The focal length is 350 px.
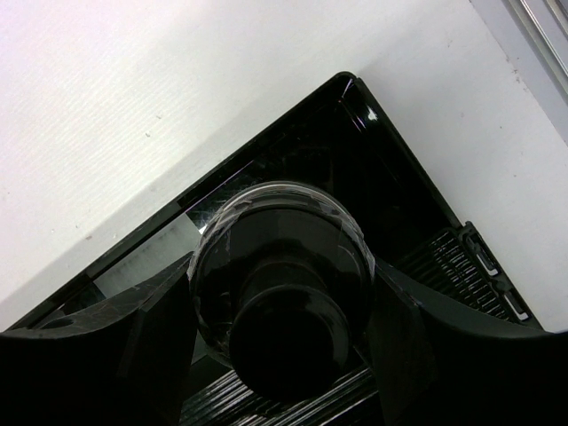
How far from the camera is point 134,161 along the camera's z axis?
223 mm

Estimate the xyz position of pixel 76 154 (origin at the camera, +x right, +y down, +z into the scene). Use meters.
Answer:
(-0.133, -0.037, 0.225)

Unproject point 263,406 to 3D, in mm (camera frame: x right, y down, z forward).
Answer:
(-12, 127, 227)

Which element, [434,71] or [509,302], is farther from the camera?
[434,71]

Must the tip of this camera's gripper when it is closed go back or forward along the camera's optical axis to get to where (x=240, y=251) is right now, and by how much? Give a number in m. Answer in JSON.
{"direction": "back", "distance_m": 0.046}

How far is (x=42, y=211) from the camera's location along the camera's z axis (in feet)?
0.76

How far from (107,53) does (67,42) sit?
0.03 metres

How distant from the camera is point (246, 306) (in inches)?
3.14

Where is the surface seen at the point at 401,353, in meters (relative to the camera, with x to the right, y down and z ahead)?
(0.032, 0.038, 0.092)

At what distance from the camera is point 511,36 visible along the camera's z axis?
210 millimetres

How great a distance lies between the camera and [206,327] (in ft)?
0.35

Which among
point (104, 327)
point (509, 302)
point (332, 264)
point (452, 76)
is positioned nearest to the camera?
point (104, 327)

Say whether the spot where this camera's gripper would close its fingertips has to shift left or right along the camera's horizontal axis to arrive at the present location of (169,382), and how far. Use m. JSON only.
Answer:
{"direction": "left", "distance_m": 0.033}

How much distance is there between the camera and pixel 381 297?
11.0 centimetres

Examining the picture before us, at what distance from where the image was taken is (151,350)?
0.09 metres

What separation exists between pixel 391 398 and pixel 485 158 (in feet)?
0.54

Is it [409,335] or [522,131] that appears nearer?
[409,335]

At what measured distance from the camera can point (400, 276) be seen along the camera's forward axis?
0.363 feet

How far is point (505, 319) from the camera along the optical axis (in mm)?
171

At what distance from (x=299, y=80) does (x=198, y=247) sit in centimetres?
13.6

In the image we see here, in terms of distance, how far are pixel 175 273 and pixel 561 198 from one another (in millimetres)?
225

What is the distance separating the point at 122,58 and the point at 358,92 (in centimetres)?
15.2

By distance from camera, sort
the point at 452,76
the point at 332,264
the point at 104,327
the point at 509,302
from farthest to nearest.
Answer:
the point at 452,76, the point at 509,302, the point at 332,264, the point at 104,327

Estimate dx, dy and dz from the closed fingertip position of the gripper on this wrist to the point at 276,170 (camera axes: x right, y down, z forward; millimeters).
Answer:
(-3, -45, 64)

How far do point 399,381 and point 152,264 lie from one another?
0.583 ft

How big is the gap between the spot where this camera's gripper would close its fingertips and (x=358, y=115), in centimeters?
9.7

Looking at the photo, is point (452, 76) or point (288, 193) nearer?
point (288, 193)
